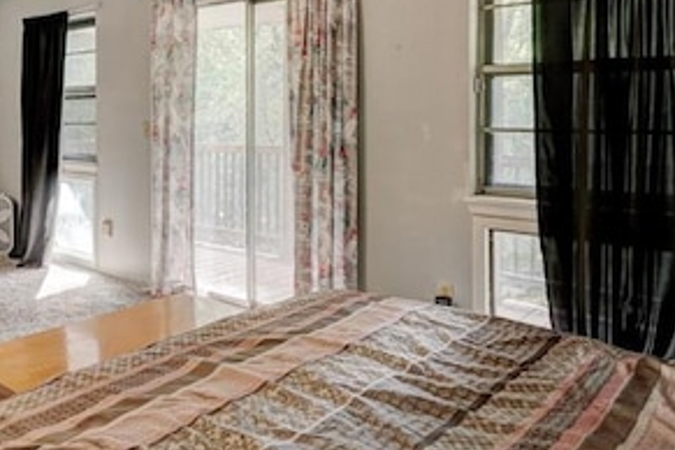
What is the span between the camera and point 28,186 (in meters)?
5.22

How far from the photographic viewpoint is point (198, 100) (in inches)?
172

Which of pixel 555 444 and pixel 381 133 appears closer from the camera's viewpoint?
pixel 555 444

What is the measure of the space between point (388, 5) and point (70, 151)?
124 inches

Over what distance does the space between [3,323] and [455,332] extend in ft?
9.23

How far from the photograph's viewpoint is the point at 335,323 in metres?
2.26

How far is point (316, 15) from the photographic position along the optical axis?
3649 millimetres

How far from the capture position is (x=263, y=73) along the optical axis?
164 inches

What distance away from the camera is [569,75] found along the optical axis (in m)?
3.06

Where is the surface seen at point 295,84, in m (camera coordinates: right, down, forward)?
(-0.26, -0.82, 3.78)

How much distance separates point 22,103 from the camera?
5250 millimetres

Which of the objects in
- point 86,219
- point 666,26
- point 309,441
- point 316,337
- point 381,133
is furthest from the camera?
point 86,219

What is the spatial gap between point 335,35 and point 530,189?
4.10 feet

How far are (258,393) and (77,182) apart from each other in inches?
163

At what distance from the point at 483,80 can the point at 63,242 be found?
148 inches

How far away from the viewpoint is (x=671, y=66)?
285cm

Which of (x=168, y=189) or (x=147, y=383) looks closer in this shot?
(x=147, y=383)

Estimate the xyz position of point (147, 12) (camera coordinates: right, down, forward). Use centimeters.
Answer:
(-138, -155, 442)

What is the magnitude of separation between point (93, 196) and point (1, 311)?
1364 mm

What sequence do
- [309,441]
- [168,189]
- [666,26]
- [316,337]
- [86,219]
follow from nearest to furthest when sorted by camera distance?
[309,441] → [316,337] → [666,26] → [168,189] → [86,219]

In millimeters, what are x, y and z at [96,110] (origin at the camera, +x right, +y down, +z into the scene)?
(-1942, -913, 4902)

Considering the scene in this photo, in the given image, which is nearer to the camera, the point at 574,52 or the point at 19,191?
the point at 574,52

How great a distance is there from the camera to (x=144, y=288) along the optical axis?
15.4ft
